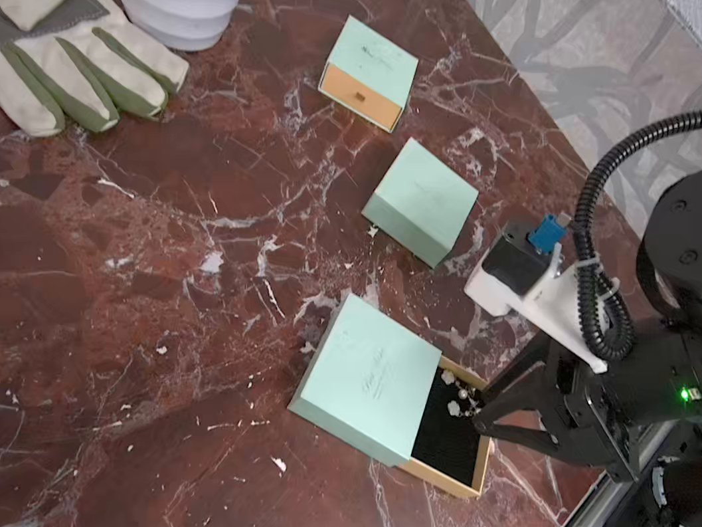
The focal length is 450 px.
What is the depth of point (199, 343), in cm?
33.3
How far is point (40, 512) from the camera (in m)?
0.26
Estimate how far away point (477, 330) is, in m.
0.45
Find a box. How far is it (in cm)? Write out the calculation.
Location: (366, 79)
Edges: (331, 51), (408, 96)
Apparent span = √((408 - 331)² + (96 - 51)²) = 89 px
True span ≈ 9.2 cm
Depth = focal length · true span / apparent span = 450 · 9.2 / 89 = 46.5 cm
